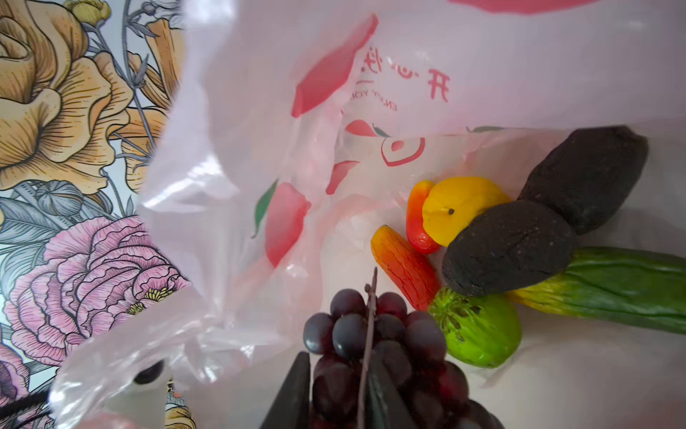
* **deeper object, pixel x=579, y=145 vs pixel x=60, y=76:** pixel x=60, y=76
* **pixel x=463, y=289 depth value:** 18.9 centimeters
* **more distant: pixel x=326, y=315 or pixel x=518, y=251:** pixel x=518, y=251
